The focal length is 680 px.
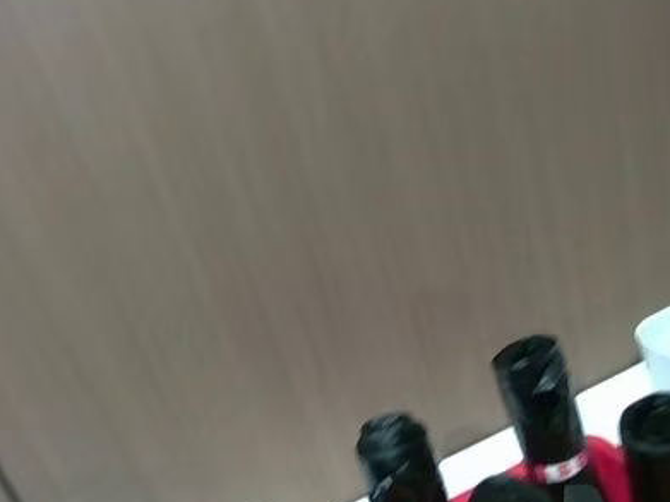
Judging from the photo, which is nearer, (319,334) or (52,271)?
(52,271)

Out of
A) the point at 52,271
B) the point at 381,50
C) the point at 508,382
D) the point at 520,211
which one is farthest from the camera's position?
the point at 520,211

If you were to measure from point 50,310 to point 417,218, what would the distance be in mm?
272

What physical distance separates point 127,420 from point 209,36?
274mm

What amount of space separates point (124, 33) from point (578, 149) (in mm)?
365

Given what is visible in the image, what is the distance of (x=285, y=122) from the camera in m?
0.493

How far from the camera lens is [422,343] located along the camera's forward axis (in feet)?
1.829

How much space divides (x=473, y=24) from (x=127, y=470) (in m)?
0.422

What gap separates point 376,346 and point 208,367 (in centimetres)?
13.3

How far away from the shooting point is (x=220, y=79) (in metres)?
0.475

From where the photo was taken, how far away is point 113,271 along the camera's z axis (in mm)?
476

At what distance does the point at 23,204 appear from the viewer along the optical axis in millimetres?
453

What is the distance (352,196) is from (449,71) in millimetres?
122

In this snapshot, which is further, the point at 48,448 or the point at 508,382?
the point at 48,448

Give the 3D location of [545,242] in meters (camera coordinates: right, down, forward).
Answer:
(0.184, -0.008, 0.577)

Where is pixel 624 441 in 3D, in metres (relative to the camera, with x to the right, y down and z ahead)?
(0.131, 0.086, 0.290)

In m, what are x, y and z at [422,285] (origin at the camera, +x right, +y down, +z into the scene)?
(0.072, 0.028, 0.548)

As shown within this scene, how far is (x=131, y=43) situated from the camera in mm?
456

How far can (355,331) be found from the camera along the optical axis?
53.7cm

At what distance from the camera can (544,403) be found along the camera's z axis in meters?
0.372

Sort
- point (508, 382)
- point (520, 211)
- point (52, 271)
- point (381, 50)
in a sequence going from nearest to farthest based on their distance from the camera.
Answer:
point (508, 382), point (52, 271), point (381, 50), point (520, 211)

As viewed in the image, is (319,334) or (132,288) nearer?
(132,288)

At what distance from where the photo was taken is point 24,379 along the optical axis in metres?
0.469
